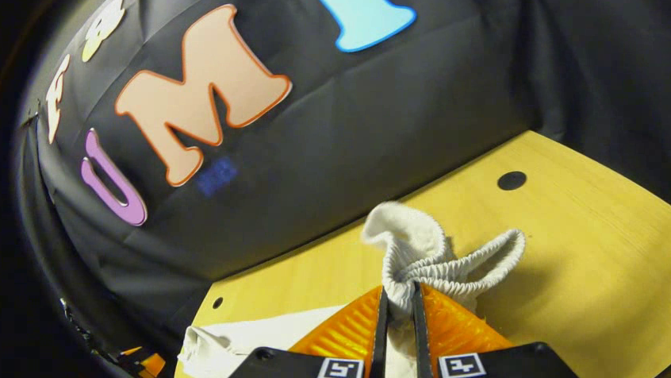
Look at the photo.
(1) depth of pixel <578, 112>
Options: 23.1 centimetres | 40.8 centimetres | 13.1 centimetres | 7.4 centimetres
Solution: 40.8 centimetres
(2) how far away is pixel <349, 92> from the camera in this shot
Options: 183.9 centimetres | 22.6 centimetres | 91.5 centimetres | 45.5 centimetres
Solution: 45.5 centimetres
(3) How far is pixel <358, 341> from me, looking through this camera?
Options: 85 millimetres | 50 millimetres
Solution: 85 millimetres
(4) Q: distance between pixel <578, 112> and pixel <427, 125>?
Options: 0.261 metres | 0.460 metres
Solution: 0.460 metres
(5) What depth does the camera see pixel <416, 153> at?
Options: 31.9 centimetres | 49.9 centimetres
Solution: 49.9 centimetres
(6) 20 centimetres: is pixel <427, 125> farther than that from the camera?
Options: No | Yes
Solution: Yes
